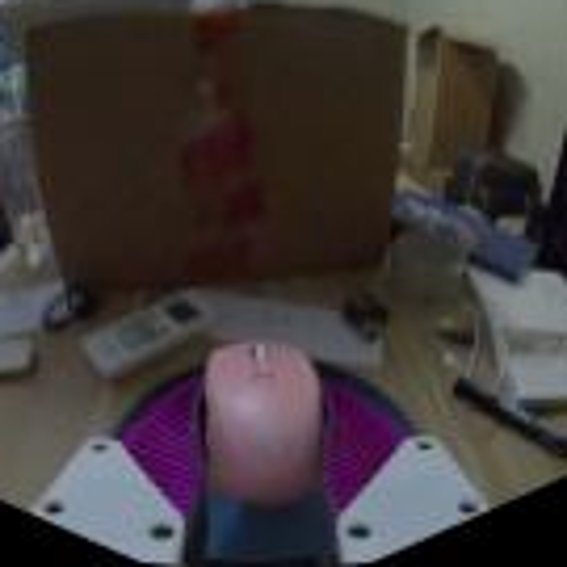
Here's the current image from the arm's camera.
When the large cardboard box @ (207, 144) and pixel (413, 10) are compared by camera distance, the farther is pixel (413, 10).
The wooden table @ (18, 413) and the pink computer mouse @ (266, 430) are twenty-six centimetres apart.
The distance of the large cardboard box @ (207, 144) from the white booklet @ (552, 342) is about forty-three centimetres.
